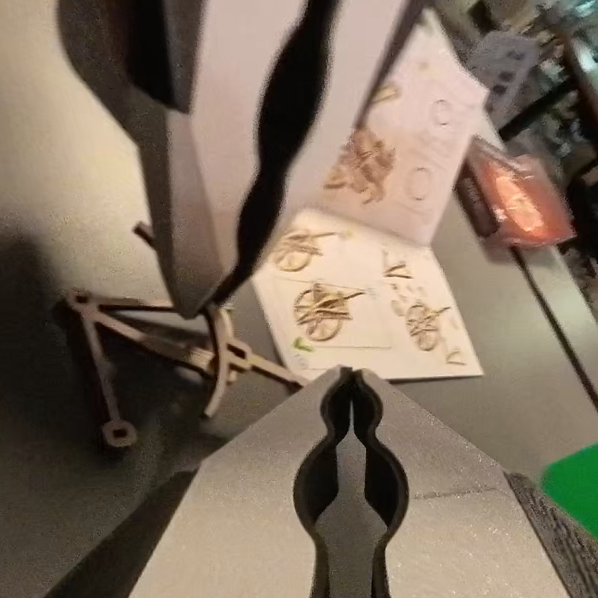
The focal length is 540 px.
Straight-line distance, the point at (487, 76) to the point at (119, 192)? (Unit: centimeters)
250.5
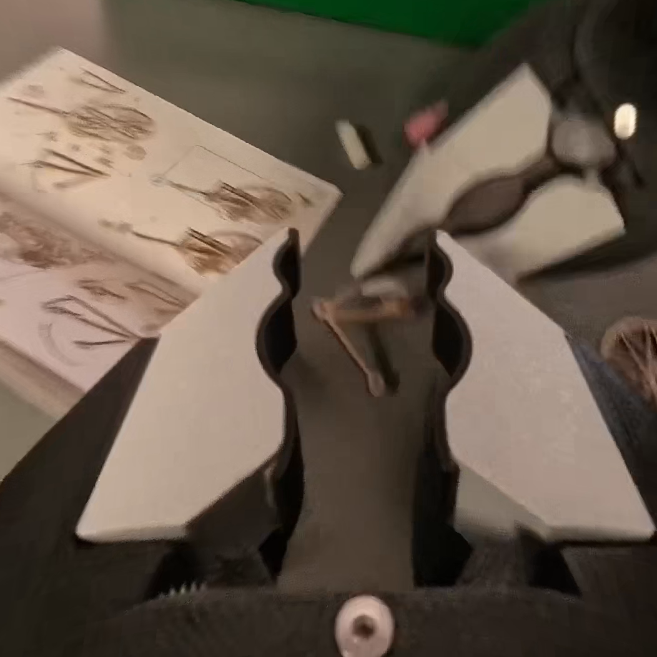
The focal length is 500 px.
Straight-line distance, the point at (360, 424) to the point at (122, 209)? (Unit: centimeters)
14.0
